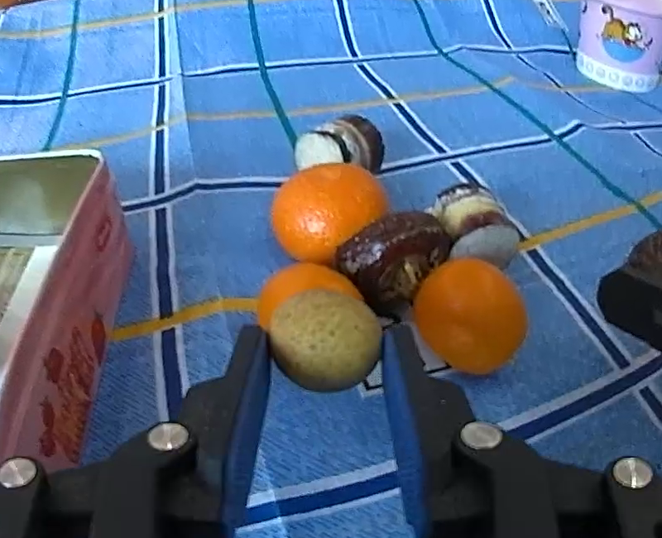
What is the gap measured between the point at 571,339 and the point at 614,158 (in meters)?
0.150

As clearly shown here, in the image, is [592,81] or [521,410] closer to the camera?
[521,410]

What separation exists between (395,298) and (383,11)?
0.334 m

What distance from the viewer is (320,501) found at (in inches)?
5.17

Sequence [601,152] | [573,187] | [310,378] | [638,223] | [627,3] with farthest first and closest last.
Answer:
1. [627,3]
2. [601,152]
3. [573,187]
4. [638,223]
5. [310,378]

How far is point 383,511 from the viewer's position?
13.0 cm

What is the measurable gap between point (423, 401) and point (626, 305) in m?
0.081

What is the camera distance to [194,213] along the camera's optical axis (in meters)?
0.227

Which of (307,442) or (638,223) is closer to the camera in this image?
(307,442)

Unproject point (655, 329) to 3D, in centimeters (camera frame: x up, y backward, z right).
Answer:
(-1.9, -11.9, 9.0)

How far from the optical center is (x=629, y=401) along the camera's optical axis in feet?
0.504

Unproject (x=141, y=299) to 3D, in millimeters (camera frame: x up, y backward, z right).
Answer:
(-13, -190, -75)

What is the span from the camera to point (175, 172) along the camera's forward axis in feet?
0.815

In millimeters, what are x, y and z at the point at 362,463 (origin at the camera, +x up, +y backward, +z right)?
(-57, -142, 9)

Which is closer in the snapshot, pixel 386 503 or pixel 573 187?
pixel 386 503

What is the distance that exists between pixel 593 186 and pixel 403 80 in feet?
0.553

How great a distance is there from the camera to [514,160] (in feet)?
0.877

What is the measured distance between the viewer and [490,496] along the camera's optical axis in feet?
0.228

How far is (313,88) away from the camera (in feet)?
1.123

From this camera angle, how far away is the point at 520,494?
67 millimetres

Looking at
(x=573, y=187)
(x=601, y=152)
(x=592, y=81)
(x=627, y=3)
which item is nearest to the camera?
(x=573, y=187)

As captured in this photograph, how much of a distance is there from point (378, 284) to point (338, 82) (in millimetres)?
230

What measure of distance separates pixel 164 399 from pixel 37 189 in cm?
11.3
